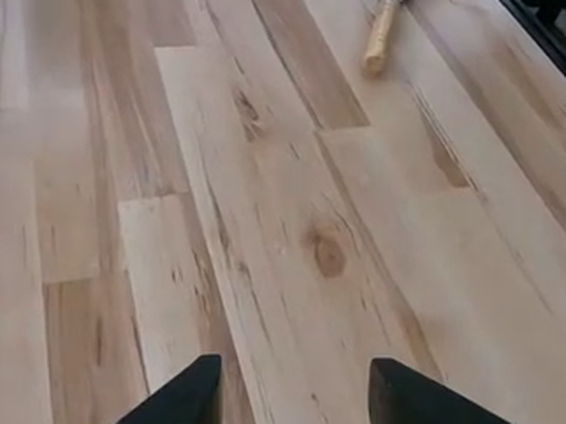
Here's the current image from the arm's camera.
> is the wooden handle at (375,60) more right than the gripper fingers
yes
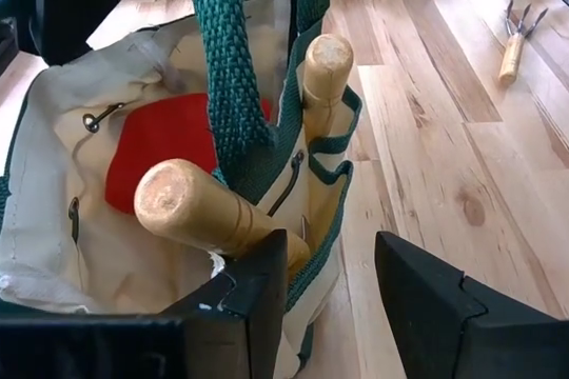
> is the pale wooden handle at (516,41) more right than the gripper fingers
yes
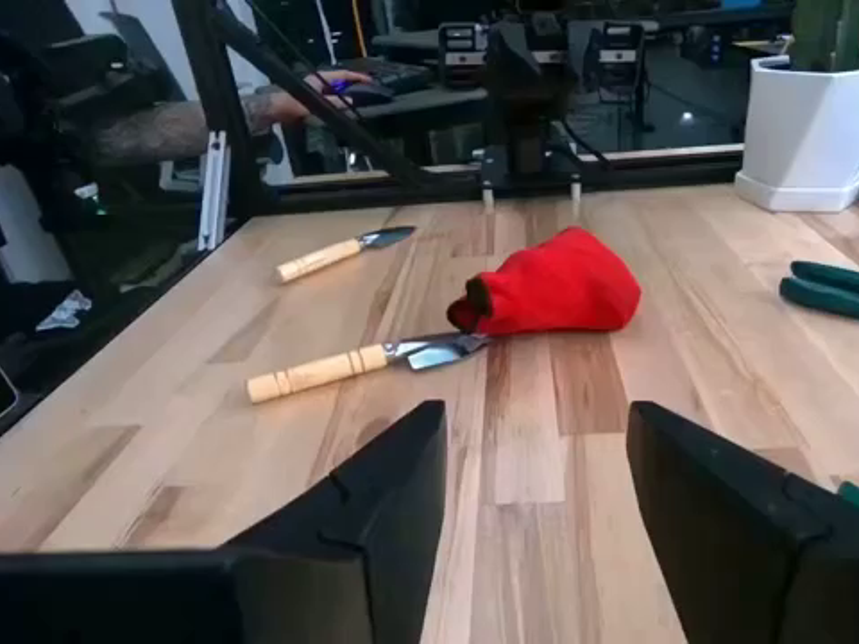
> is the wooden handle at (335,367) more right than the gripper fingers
no
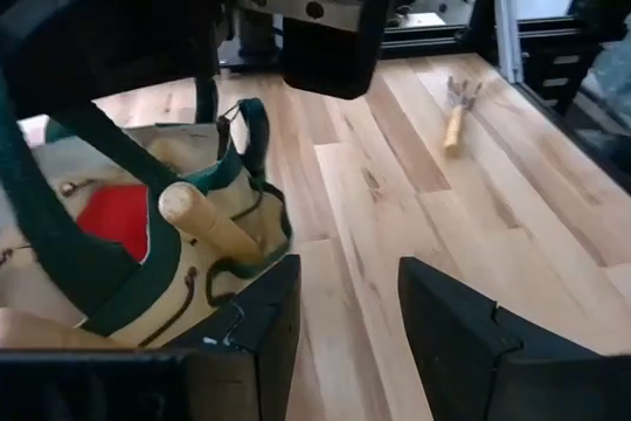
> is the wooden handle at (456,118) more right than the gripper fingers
yes
